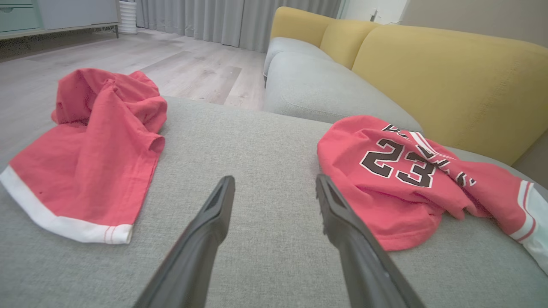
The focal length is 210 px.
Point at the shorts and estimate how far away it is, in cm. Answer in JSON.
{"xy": [93, 158], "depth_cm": 20.1}
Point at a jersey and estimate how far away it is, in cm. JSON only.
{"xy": [363, 188], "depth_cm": 26.3}
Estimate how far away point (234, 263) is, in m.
0.183
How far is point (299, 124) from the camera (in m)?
0.441
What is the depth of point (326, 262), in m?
0.198
